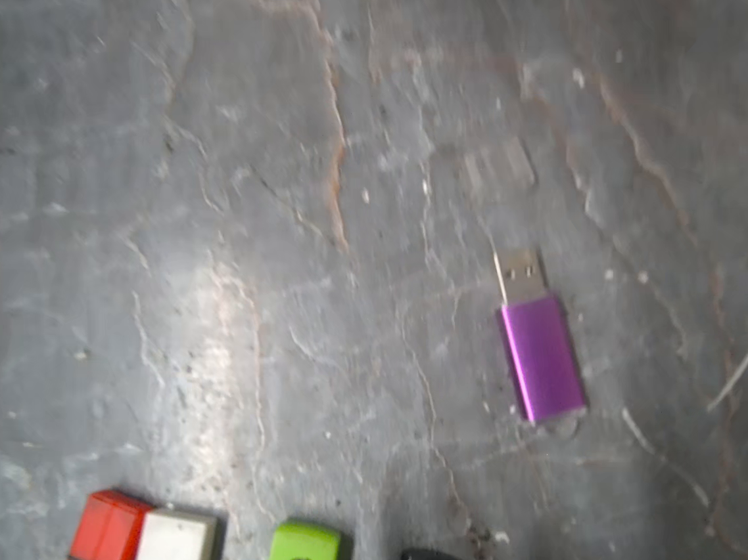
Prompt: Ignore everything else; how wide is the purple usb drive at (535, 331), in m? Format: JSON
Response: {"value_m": 0.018}

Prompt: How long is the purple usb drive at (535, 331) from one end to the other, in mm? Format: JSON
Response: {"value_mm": 46}

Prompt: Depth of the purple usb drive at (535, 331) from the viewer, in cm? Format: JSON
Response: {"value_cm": 12.4}

